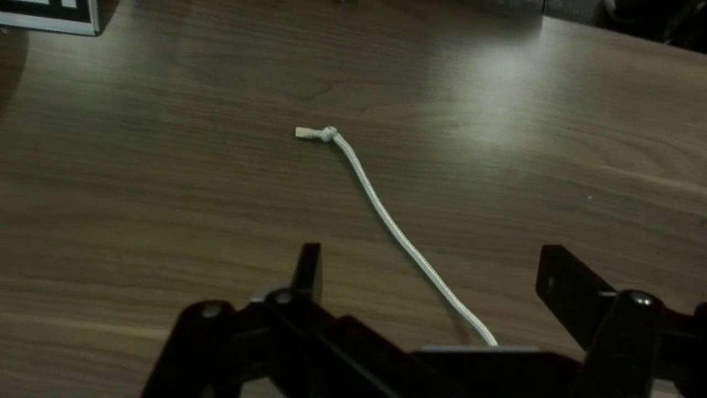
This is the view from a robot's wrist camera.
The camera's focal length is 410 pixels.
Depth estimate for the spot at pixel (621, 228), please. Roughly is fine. The depth is 33 cm.
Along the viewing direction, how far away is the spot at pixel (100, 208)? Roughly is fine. About 27 cm.
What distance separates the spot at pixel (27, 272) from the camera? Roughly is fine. That's 26 cm.
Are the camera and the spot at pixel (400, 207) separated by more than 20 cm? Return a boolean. true
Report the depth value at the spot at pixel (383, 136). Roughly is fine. That's 31 cm.
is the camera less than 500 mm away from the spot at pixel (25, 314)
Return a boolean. true
